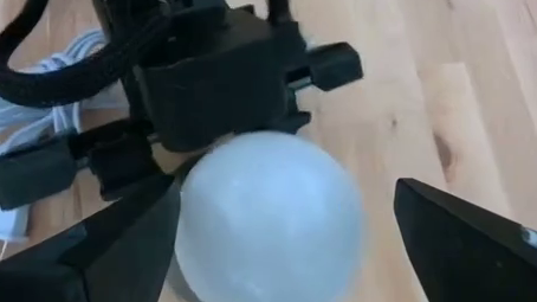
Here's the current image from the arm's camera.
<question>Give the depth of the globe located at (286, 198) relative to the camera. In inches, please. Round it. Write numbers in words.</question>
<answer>five inches</answer>
